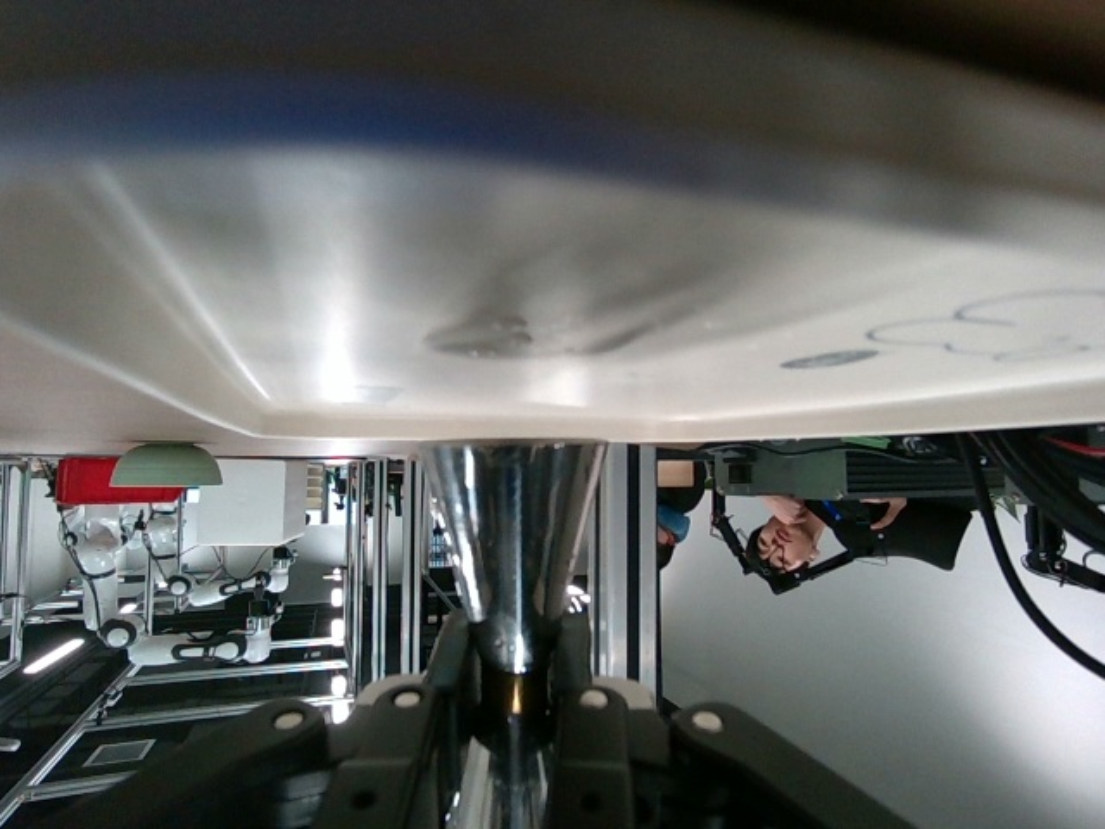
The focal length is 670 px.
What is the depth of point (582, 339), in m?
0.13
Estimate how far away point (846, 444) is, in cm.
41.9
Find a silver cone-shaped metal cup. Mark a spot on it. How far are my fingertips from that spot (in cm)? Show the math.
Where the fingertips would meet: at (515, 674), depth ≈ 16.4 cm
Silver cone-shaped metal cup: at (515, 499), depth ≈ 12.9 cm
Ahead = object depth - fingertip depth = 12.9 - 16.4 = -3.5 cm
Right of the fingertips ≈ 0.2 cm
Down from the fingertips ≈ -4.7 cm
Distance = sqrt(ahead^2 + right^2 + down^2) = sqrt((-3.5)^2 + 0.2^2 + (-4.7)^2) = 5.9 cm
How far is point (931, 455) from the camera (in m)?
0.40
